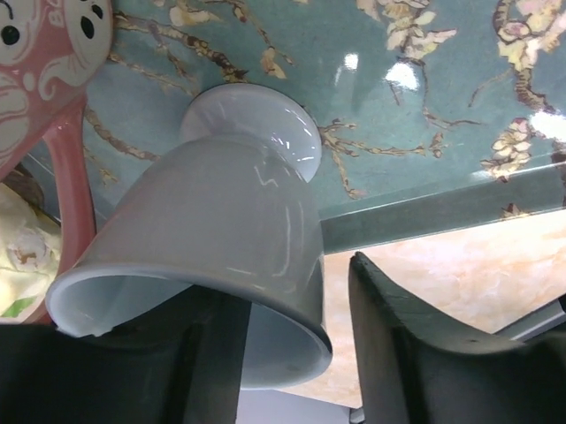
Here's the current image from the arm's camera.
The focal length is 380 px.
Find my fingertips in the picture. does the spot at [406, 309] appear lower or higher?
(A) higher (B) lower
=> (B) lower
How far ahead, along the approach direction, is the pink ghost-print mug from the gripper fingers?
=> 7 mm
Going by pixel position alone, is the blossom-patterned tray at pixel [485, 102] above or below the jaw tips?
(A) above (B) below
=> (A) above
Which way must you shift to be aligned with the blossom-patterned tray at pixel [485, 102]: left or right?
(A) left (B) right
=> (B) right
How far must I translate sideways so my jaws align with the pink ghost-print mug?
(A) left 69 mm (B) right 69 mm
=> (A) left 69 mm
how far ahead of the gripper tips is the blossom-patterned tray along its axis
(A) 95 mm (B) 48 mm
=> (B) 48 mm
